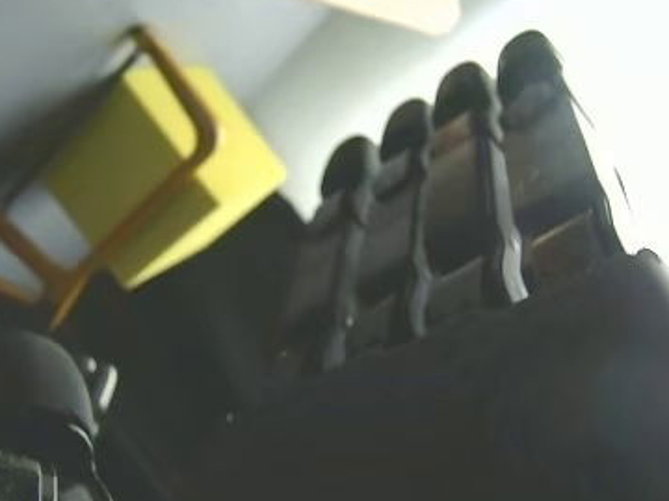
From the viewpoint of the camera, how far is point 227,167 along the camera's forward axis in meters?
0.445

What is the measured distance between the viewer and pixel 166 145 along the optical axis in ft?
1.340

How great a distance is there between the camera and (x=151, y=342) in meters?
0.964

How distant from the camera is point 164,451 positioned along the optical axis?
0.895 metres

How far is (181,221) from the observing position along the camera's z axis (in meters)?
0.417

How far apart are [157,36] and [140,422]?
66.6 cm

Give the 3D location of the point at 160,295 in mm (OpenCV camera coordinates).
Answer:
(-276, 73, 985)

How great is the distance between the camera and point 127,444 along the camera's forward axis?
0.882 m

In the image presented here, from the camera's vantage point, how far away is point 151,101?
1.365 feet

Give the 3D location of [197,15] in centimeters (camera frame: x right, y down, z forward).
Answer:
(-9.2, -15.9, 41.9)

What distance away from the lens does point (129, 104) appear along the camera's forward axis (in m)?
0.412

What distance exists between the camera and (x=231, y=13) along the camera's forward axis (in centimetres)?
45.9

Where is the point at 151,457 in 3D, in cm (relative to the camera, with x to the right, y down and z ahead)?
(-26.2, 29.8, 88.8)
